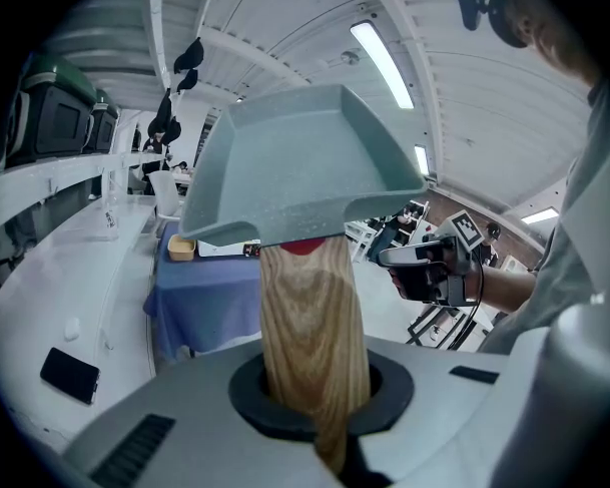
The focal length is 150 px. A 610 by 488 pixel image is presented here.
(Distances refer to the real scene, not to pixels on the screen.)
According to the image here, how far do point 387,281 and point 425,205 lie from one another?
231.7 cm

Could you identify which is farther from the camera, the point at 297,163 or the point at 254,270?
the point at 254,270

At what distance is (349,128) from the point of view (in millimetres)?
143

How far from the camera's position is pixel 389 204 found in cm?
9.2

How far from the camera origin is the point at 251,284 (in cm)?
60.1

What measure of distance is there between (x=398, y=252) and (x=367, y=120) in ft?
0.601

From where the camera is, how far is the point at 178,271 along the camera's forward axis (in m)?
0.474

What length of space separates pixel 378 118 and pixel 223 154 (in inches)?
6.34

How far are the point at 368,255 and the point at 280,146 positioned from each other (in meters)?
3.619

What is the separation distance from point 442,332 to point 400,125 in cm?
351.8

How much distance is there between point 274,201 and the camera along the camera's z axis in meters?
0.126

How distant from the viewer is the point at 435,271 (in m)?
0.190

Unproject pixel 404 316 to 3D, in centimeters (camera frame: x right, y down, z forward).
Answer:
(142.0, 103.4, 178.5)

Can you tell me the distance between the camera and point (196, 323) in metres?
0.481

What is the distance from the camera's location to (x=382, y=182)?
118 mm

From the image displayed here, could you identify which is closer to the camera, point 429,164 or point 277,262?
point 277,262

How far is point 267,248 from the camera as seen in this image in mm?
74

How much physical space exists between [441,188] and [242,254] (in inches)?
185.57

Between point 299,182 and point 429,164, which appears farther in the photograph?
point 429,164

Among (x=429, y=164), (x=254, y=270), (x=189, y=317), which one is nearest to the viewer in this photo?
(x=189, y=317)

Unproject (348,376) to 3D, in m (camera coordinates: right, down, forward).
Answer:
(0.018, 0.057, 0.050)

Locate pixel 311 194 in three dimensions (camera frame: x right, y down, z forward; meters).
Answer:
(0.005, -0.041, 0.124)

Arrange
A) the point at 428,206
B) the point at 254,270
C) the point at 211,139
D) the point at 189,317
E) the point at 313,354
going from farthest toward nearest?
1. the point at 428,206
2. the point at 254,270
3. the point at 189,317
4. the point at 211,139
5. the point at 313,354
